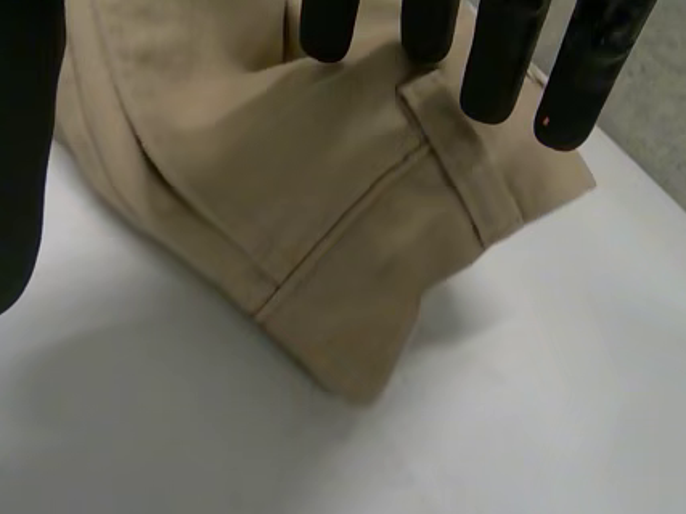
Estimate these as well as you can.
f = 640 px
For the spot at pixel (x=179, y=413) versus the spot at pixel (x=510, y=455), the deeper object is the spot at pixel (x=510, y=455).
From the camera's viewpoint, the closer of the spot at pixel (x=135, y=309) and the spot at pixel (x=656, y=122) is the spot at pixel (x=135, y=309).
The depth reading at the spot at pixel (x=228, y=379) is 174 millimetres.
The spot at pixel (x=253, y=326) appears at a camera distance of 191 millimetres.
